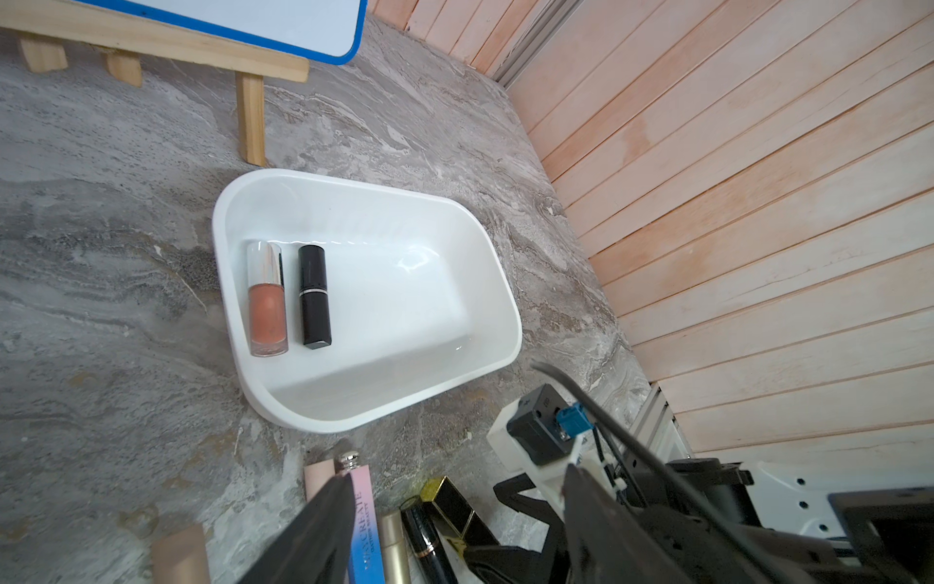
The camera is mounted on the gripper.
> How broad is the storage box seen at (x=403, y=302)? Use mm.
approximately 162 mm
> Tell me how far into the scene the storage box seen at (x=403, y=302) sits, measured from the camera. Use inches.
approximately 12.5 in
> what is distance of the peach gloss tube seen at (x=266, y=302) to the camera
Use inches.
approximately 8.5 in
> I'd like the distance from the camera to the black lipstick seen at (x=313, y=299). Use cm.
approximately 24.0 cm
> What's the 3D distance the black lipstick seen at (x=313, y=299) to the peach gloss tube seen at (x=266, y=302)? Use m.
approximately 0.031 m
